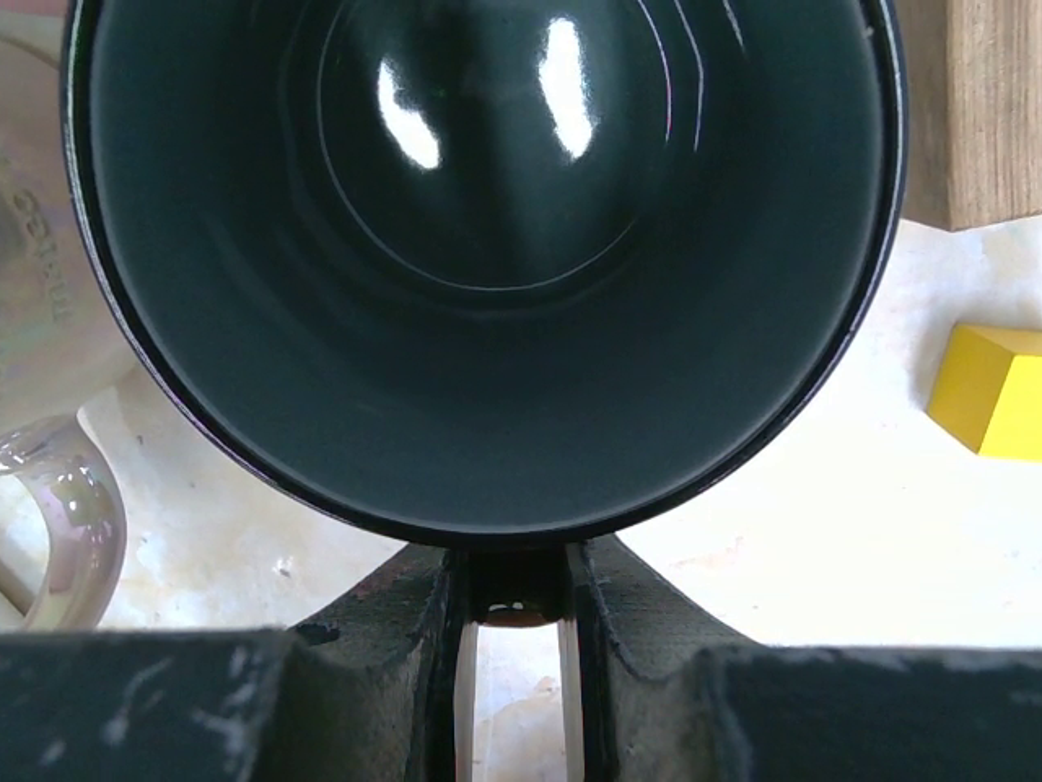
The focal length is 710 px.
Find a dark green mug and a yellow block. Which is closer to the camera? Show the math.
Dark green mug: at (487, 228), depth ≈ 13.2 cm
Yellow block: at (1023, 383), depth ≈ 15.4 cm
Depths: 13.2 < 15.4
Closer: dark green mug
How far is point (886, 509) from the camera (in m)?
0.194
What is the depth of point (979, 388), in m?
0.162
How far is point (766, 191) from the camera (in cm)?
10.1
